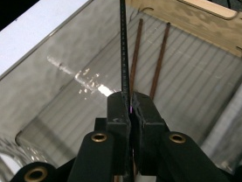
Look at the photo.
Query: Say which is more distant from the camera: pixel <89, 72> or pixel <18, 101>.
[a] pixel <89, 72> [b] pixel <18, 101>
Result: [a] pixel <89, 72>
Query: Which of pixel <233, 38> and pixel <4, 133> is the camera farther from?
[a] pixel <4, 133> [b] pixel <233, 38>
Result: [b] pixel <233, 38>
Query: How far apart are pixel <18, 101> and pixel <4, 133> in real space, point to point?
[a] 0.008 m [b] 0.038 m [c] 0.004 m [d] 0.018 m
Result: [b] 0.038 m
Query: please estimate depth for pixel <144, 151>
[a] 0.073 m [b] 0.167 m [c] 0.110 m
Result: [a] 0.073 m
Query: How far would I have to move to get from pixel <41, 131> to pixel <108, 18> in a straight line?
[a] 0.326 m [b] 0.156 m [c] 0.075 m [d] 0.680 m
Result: [b] 0.156 m
